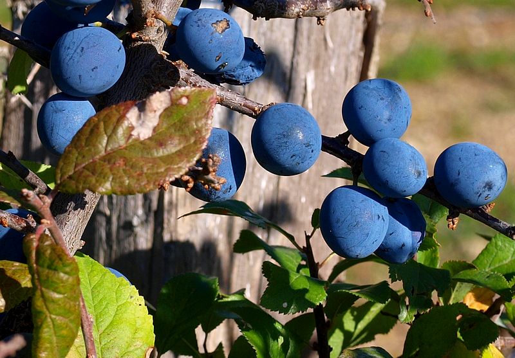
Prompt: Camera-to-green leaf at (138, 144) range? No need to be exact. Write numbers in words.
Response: one hundred forty-four millimetres

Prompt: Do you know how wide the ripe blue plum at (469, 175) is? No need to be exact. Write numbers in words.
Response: twelve millimetres

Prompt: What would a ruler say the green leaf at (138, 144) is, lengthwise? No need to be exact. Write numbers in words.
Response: twenty-seven millimetres

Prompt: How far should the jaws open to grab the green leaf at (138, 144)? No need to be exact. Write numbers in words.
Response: fourteen millimetres

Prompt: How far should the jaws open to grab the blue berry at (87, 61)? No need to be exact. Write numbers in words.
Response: thirteen millimetres

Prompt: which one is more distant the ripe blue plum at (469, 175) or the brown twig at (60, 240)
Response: the ripe blue plum

